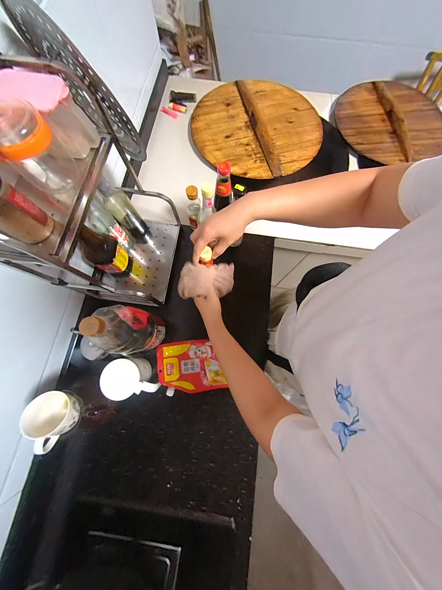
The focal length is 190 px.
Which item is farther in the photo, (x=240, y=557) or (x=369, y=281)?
(x=240, y=557)

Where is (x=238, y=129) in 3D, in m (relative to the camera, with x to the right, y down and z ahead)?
(0.074, -0.689, 0.775)

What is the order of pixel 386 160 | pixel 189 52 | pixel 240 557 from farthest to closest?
1. pixel 189 52
2. pixel 386 160
3. pixel 240 557

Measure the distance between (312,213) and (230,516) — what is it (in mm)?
751

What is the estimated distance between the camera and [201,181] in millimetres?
788

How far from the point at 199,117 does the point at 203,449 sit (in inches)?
48.34

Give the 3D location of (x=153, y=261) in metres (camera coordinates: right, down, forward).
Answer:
(-0.228, -0.112, 0.627)

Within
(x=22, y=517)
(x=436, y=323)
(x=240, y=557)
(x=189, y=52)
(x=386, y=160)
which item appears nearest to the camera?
(x=436, y=323)

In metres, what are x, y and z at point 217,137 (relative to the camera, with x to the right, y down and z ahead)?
(-0.016, -0.643, 0.762)

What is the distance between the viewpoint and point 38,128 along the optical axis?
0.876 ft

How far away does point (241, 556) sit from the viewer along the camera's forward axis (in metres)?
0.593

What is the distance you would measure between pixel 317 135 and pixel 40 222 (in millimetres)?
1007

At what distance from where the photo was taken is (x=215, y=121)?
2.573 ft

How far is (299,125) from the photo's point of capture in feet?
2.557

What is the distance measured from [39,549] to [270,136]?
1405 mm

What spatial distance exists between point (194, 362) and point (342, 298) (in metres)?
0.428

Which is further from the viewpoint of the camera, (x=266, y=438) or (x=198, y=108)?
(x=198, y=108)

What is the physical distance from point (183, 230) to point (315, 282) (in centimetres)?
49.8

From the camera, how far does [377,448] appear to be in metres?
0.164

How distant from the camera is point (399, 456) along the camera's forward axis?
149mm

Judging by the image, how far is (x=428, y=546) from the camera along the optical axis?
11.8 centimetres

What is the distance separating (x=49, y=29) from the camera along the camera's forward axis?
26.2 cm

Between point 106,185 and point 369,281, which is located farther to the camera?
point 106,185
